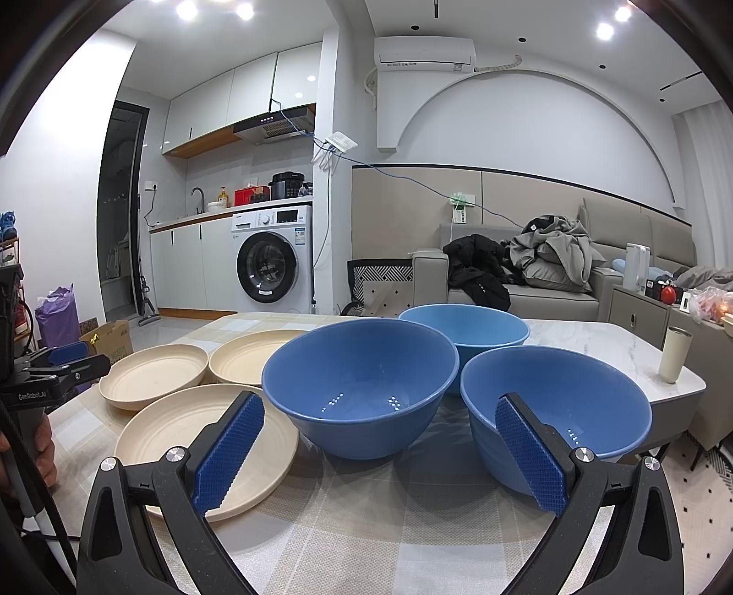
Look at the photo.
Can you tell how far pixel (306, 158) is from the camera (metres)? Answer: 2.258 m.
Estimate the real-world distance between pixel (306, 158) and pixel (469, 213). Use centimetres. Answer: 156.7 cm.
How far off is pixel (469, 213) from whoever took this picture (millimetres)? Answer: 2180 mm.
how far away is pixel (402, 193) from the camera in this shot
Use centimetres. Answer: 223.0 cm.
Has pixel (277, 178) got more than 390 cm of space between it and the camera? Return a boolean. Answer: False
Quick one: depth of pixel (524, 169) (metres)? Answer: 1.981 m.
